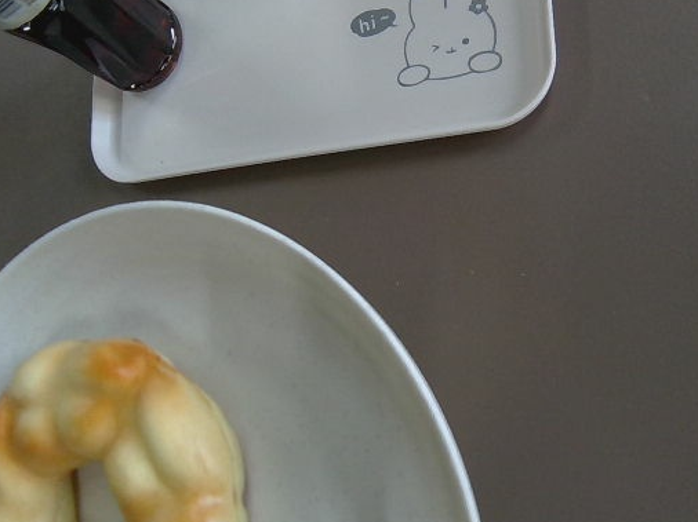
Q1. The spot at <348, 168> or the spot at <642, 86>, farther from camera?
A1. the spot at <348, 168>

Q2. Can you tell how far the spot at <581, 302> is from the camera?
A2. ~31.0 cm

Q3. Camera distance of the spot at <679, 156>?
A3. ~29.8 cm

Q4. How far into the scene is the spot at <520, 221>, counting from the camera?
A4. ~32.6 cm

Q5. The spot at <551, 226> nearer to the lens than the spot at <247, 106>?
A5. yes

